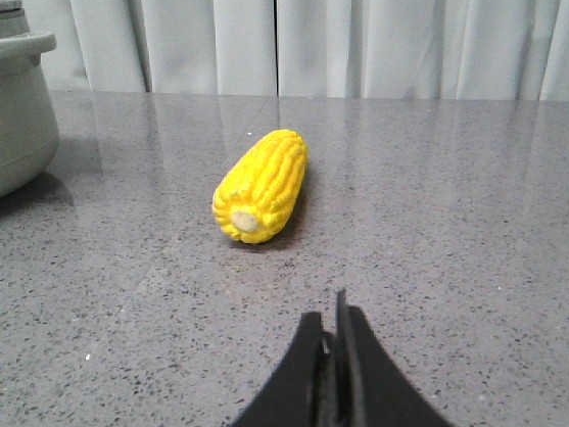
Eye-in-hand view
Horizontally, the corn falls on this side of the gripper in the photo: left
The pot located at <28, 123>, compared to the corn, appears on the left side in the image.
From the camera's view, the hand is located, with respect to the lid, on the right.
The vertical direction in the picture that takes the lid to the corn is down.
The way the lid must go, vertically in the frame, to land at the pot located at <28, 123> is down.
